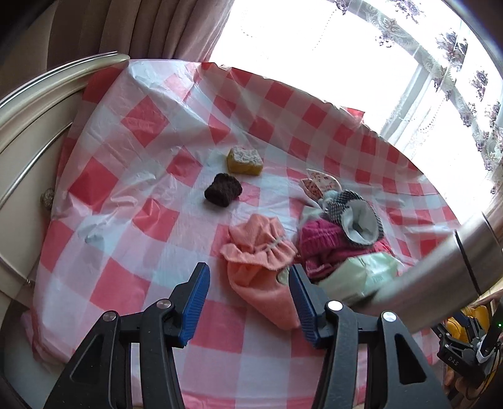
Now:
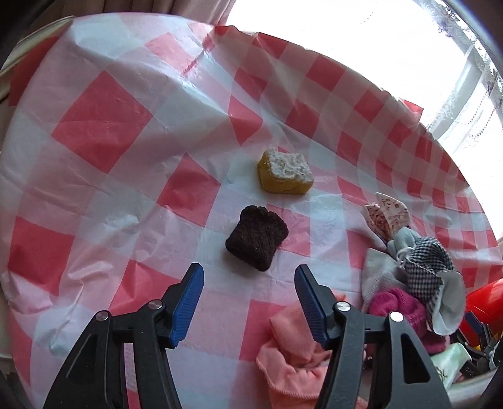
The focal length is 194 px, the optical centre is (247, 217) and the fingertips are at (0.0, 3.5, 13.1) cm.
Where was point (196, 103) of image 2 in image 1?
[191, 117]
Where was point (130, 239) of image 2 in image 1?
[149, 187]
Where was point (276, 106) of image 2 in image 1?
[242, 120]
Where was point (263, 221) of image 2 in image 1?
[226, 179]
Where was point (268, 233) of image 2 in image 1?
[228, 185]
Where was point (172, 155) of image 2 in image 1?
[176, 145]
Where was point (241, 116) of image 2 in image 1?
[216, 126]
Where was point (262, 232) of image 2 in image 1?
[225, 185]
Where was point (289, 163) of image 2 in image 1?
[246, 154]
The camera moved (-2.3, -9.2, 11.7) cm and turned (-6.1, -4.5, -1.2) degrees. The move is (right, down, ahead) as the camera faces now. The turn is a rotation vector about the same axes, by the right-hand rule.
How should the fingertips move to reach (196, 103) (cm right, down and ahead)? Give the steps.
In image 1: (191, 117)
Lens distortion: too large to triangulate
Depth by eye ≈ 14.4 cm
Right of the camera ≈ -4.5 cm
Down from the camera ≈ -10.0 cm
From the fingertips = (right, down, depth) − fingertips = (-4.5, -10.0, 14.4) − (0.0, 3.5, 13.1) = (-4.5, -13.5, 1.3) cm
Would closing now pinch that exact spot? no
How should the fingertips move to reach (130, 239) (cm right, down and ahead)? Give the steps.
In image 1: (149, 187)
Lens distortion: too large to triangulate
Depth by eye ≈ 14.1 cm
Right of the camera ≈ -9.8 cm
Down from the camera ≈ 1.8 cm
From the fingertips = (right, down, depth) − fingertips = (-9.8, 1.8, 14.1) − (0.0, 3.5, 13.1) = (-9.8, -1.7, 1.0) cm
Would closing now pinch that exact spot? no
